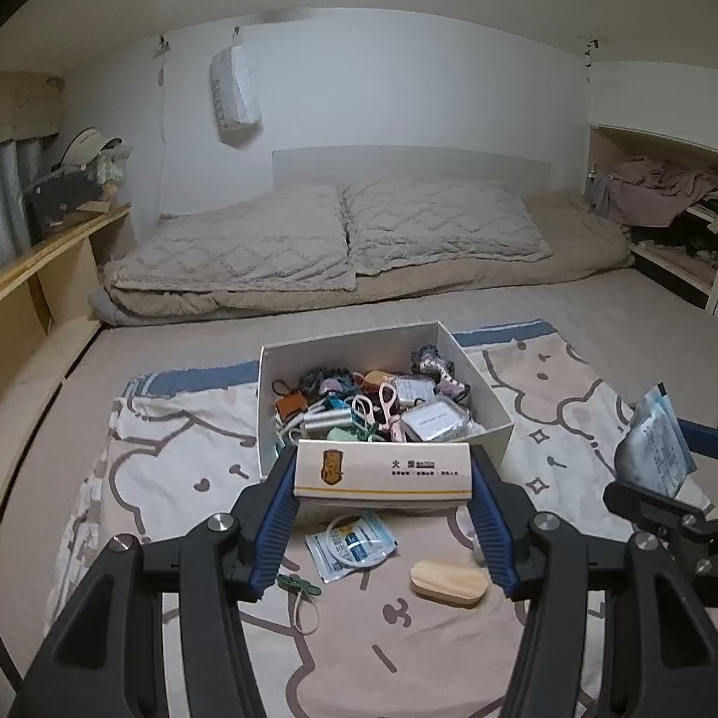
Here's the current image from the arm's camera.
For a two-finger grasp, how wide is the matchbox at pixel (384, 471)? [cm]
2.1
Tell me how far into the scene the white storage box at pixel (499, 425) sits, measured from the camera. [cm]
44.2
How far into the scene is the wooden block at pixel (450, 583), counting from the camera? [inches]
12.8
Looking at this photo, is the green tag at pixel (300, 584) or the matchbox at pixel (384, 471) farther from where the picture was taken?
green tag
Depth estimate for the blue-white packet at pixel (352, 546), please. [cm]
38.2
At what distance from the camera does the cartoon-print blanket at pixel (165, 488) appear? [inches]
17.3
